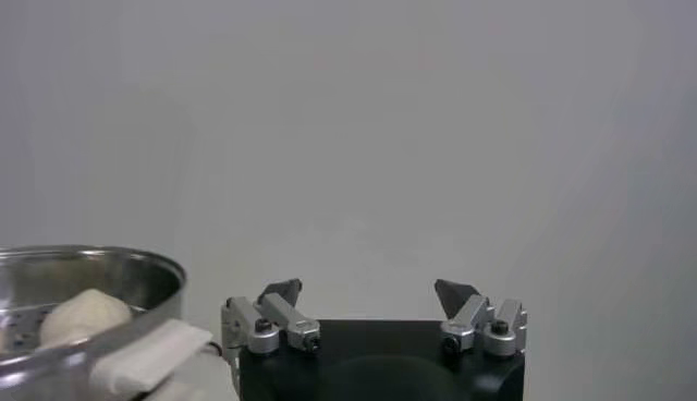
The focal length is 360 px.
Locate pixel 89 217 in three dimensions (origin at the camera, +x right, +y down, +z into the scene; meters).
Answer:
(-0.503, 0.029, 0.677)

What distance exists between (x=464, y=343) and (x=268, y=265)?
477mm

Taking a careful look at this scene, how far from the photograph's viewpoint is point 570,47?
17.45 inches

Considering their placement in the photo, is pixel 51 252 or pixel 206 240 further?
pixel 206 240

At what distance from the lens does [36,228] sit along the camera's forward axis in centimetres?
71.4

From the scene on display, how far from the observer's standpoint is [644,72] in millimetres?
424

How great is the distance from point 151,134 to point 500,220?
59.1 cm

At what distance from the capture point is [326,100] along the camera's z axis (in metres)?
0.542

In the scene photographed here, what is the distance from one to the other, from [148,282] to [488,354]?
0.420m

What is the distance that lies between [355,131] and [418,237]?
0.181 metres

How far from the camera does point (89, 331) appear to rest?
347 mm

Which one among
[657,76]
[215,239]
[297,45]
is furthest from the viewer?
[215,239]

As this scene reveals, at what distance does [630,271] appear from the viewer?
441 millimetres

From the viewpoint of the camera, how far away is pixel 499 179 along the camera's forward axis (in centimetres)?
47.6

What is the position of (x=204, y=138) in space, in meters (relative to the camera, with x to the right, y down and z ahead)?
(-0.250, -0.107, 0.600)

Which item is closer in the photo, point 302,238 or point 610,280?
point 610,280

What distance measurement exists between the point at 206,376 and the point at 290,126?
0.413 meters

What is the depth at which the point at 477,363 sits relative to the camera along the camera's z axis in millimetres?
139

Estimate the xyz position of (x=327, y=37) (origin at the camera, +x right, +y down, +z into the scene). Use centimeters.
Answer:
(-3.8, -24.7, 53.4)

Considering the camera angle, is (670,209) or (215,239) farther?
(215,239)

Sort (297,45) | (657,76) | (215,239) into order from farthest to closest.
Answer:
(215,239)
(297,45)
(657,76)

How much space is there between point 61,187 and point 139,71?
28.8 centimetres

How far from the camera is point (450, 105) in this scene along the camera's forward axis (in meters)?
0.487
